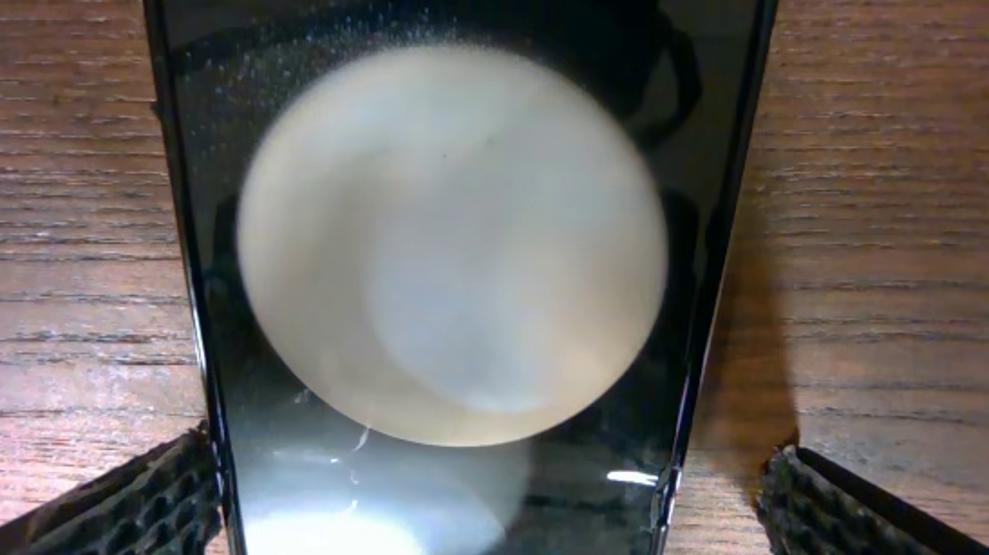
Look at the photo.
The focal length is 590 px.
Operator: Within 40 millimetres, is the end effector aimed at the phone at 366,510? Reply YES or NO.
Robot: YES
